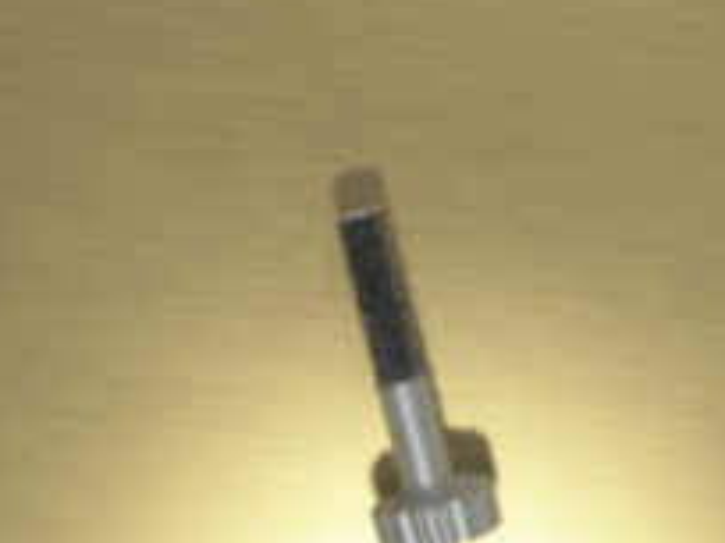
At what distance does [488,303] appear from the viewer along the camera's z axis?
0.406 metres

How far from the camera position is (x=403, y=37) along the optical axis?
1.315ft

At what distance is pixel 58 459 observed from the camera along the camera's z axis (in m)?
0.411

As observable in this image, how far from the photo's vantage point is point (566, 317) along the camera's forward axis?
406 millimetres

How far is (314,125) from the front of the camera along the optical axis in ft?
1.322

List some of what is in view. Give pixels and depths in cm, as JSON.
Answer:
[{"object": "bolt", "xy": [410, 413], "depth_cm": 38.8}]

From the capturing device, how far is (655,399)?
40.7cm

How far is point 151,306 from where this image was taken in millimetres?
408
